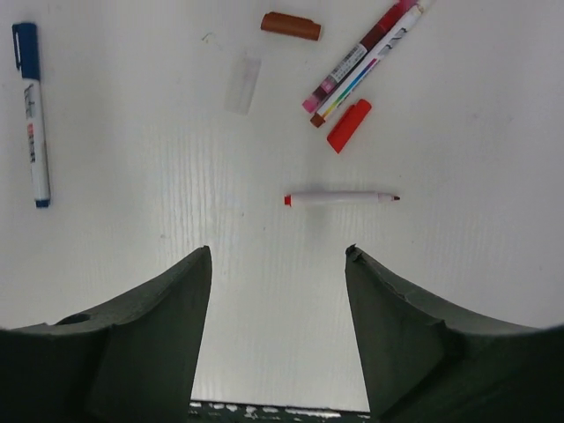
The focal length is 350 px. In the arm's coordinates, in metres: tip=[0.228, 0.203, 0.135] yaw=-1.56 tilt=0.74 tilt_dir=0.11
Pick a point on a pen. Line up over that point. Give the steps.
Pen: pixel (26, 48)
Going straight down, the gripper lands at: (291, 209)
Error right in the image ≈ -0.198 m
Error up in the image ≈ 0.121 m
Image right, in the arm's axes = (cos(yaw), sin(yaw)) = (cos(-1.56), sin(-1.56)) = (0.011, -1.000)
Image up, in the arm's axes = (-sin(yaw), cos(yaw)) = (1.000, 0.011)
Move = error right × image right + error up × image up = -0.198 × (0.011, -1.000) + 0.121 × (1.000, 0.011) = (0.119, 0.199) m
Goal = tip + move = (0.228, 0.203) + (0.119, 0.199) = (0.347, 0.402) m
Distance to move = √(0.119² + 0.199²) = 0.232 m
Lined up before the move (within 0.02 m)? 0.232 ≥ 0.02, so no
